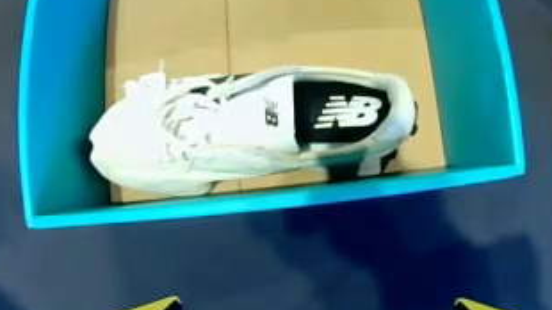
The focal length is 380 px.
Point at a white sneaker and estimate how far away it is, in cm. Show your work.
Position in the image: (180, 136)
Edge pixels: (250, 75), (255, 176)
Apparent span = √((255 − 250)² + (176 − 75)²) = 101 px
Physical span ≈ 7.7 cm
Depth = focal length × physical span / apparent span = 380 × 7.7 / 101 = 29.0 cm
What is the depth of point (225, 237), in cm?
36.4
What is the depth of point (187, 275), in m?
0.362
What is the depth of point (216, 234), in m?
0.364
